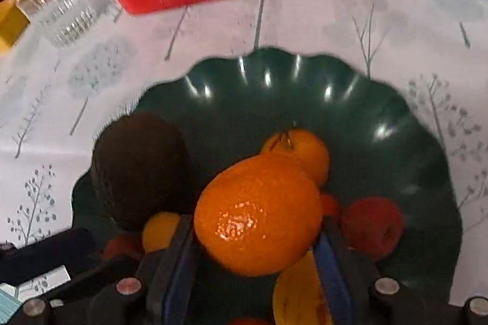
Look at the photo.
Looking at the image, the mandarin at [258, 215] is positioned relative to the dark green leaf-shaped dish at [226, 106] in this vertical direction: down.
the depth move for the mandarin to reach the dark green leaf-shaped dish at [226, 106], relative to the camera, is farther
